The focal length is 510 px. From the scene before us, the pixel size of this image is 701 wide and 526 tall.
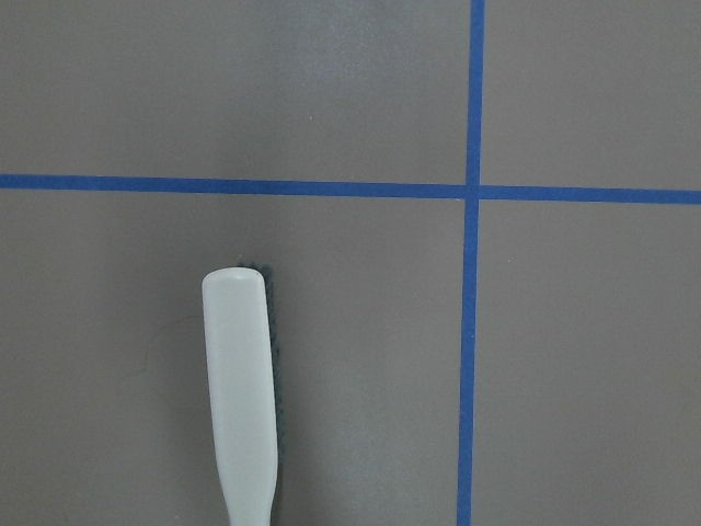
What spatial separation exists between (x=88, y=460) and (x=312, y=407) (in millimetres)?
164

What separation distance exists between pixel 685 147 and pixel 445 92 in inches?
7.05

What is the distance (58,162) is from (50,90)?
0.051 metres

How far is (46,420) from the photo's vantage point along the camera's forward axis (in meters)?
0.358

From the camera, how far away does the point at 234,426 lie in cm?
30.8

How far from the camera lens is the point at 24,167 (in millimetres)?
354

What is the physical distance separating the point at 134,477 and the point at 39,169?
228 millimetres

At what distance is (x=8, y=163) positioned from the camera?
0.354 meters

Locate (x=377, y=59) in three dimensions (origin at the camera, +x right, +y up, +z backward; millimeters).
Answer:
(18, 143, -359)

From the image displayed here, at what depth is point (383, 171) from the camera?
1.184ft

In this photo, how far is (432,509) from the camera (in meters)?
0.366

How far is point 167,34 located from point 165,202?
0.118m

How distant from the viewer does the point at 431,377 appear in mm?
364

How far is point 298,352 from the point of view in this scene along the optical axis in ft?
1.187

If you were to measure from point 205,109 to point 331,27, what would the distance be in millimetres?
106

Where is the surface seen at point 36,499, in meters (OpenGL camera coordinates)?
(-0.224, -0.169, -0.358)

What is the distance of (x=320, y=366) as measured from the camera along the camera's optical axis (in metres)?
0.363

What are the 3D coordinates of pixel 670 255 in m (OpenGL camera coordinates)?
(0.232, 0.004, -0.367)
